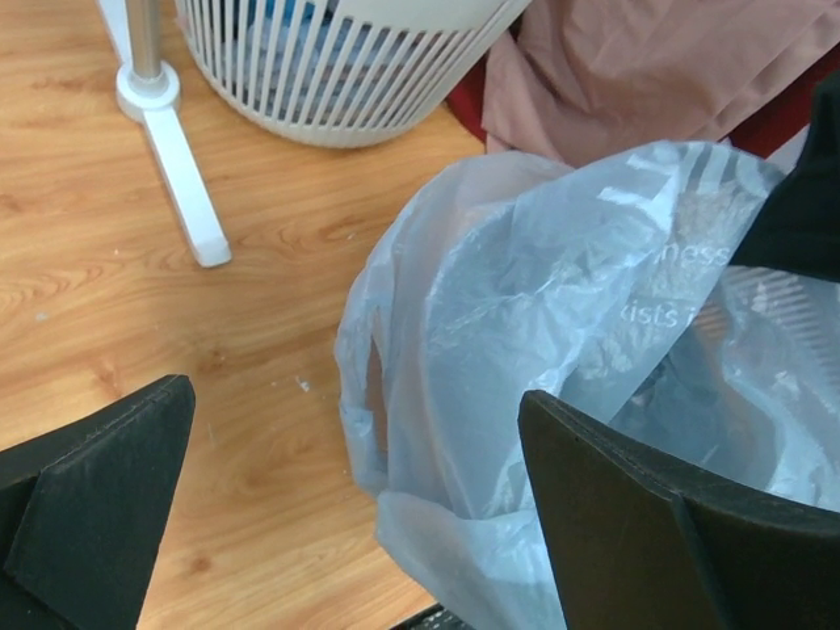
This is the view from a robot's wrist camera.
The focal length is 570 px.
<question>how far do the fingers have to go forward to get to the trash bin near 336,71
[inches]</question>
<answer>Looks like 13.5 inches.</answer>
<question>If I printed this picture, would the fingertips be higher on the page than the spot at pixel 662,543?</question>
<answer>Yes.</answer>
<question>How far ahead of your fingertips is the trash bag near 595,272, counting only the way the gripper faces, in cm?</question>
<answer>Roughly 9.4 centimetres.</answer>
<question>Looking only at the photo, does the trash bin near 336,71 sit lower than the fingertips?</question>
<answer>No.</answer>
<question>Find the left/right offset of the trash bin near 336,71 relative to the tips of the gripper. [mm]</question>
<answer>About 21 millimetres left, I think.</answer>
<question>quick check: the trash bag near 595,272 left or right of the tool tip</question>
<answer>Should be right.</answer>
